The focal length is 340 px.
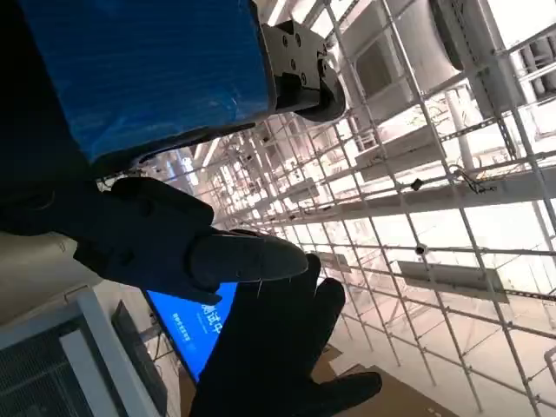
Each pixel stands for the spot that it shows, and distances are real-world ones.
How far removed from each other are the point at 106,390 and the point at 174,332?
0.950ft

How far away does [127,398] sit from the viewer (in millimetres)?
973

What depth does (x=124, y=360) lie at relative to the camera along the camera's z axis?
3.244 ft

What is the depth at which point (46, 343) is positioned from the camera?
1.04 metres

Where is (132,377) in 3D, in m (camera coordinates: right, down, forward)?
(-0.425, 0.491, 0.994)

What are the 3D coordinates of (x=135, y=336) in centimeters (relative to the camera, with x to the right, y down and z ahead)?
(-49.1, 43.6, 117.2)

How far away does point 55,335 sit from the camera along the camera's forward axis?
3.421 ft

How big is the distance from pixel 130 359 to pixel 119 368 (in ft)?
0.20

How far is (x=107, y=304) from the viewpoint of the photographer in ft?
3.44

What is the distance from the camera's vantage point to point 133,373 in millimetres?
1013

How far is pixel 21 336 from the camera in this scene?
102.9cm

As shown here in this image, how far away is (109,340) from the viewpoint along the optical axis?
979 millimetres

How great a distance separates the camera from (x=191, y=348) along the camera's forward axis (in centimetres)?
123.7

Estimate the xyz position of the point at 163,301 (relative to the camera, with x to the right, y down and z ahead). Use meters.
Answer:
(-0.403, 0.321, 1.210)
